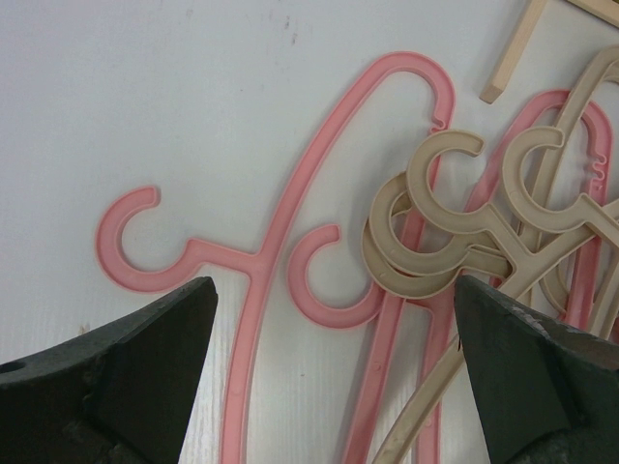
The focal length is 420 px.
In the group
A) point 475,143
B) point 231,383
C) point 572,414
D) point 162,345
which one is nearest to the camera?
point 572,414

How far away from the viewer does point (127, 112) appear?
1.095 feet

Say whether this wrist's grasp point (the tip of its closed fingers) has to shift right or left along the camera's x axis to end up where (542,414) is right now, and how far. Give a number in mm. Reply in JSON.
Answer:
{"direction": "right", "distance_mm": 39}

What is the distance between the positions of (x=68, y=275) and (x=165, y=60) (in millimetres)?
181

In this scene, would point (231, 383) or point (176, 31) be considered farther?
point (176, 31)

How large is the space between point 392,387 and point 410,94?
236 mm

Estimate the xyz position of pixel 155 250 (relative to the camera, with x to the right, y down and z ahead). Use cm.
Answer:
(-11.2, 1.4, 31.4)

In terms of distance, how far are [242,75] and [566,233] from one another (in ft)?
0.931

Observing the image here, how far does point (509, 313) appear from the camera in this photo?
0.101m

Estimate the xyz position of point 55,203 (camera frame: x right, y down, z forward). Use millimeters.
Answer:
(-185, -21, 318)

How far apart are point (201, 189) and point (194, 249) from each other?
0.046 meters

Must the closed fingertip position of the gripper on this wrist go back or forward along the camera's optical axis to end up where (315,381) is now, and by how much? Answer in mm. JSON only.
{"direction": "forward", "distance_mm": 152}

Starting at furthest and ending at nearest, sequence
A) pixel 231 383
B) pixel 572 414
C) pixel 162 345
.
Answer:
pixel 231 383 → pixel 162 345 → pixel 572 414

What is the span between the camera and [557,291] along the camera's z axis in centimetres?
31.5

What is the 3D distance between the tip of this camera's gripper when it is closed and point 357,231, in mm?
176

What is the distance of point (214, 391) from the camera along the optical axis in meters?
0.296

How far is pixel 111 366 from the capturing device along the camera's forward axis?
8.3 cm

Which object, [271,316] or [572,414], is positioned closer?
[572,414]

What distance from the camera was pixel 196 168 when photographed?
1.073ft

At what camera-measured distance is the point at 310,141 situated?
1.098ft

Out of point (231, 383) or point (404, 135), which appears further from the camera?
point (404, 135)

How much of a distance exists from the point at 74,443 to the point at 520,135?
1.137 ft

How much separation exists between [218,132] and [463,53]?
0.729ft

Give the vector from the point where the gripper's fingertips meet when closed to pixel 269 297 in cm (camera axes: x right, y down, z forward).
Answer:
(-3.8, 2.9, 16.2)

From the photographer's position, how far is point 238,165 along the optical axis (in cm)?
32.9

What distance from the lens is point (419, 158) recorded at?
12.29 inches

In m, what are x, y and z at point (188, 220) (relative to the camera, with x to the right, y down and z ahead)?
(-0.090, -0.008, 0.319)
